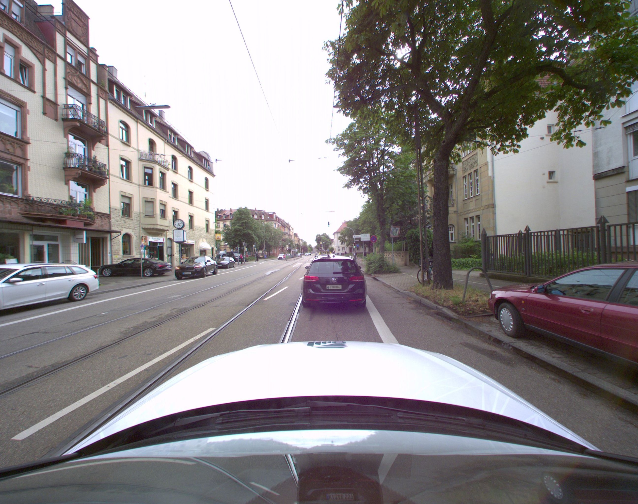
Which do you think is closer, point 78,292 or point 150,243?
point 78,292

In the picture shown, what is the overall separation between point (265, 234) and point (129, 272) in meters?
52.2

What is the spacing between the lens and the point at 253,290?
10290 mm

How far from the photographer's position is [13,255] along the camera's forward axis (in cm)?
1717

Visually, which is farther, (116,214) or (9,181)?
(116,214)

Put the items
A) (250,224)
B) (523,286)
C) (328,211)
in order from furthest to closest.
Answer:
(250,224), (328,211), (523,286)

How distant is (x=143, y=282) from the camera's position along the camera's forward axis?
15458 millimetres

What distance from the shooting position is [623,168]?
11.0 metres

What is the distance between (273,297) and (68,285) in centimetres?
765

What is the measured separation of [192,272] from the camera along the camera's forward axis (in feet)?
56.7

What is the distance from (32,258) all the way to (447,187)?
23.5 metres

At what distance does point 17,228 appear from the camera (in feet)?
46.1

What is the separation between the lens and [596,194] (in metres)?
12.1

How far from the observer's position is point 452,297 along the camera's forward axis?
661 centimetres

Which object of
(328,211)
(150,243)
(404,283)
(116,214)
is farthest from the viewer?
(328,211)

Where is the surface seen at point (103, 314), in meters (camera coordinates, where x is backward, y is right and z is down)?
(-6.68, -6.18, 1.76)

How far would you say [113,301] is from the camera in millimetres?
8905

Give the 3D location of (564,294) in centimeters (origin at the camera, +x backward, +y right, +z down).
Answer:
(-344, 347, 63)

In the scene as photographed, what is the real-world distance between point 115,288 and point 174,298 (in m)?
7.08

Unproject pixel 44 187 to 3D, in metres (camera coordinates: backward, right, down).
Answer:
(-15.54, -18.17, -4.05)

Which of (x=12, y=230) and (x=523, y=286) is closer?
(x=523, y=286)

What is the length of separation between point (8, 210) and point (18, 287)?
448 inches

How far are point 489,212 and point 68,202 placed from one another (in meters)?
31.9
